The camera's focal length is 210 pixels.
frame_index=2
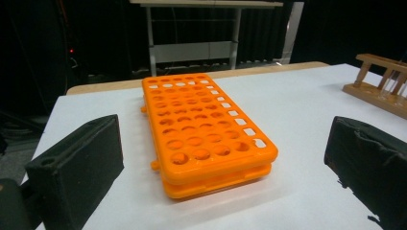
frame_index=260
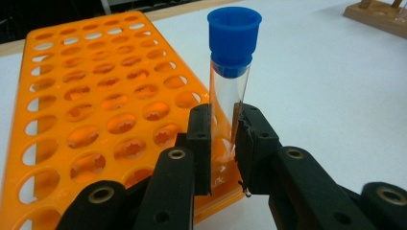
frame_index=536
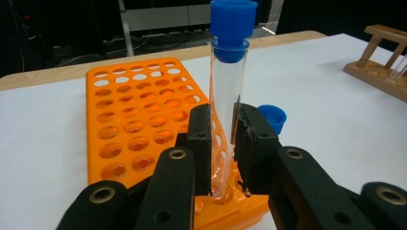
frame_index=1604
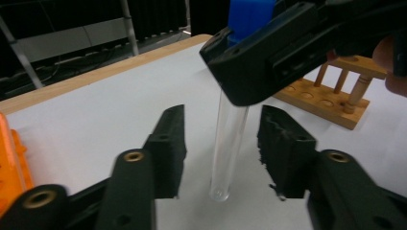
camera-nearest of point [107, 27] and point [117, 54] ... Point [107, 27].
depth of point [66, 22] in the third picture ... 57.8 in.
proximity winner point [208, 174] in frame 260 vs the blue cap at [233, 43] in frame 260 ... The blue cap at [233, 43] in frame 260.
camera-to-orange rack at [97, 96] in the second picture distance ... 5.8 in.
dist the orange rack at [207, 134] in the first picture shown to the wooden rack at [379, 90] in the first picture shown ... 17.6 in.
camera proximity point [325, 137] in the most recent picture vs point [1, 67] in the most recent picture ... Point [325, 137] in the most recent picture.
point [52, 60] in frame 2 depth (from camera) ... 47.5 in.
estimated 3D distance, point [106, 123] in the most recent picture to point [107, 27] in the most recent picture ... 62.2 in.
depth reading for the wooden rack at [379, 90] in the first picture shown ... 18.0 in.
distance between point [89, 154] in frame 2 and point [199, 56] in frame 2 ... 74.9 in.
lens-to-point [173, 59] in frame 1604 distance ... 18.5 in.
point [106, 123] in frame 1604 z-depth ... 11.8 in.
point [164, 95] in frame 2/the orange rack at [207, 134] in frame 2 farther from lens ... Point [164, 95] in frame 2.
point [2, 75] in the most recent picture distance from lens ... 64.0 in.
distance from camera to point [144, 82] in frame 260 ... 6.2 in.
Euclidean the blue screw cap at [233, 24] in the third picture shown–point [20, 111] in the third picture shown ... 13.2 in.
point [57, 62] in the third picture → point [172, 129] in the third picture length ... 73.1 in.
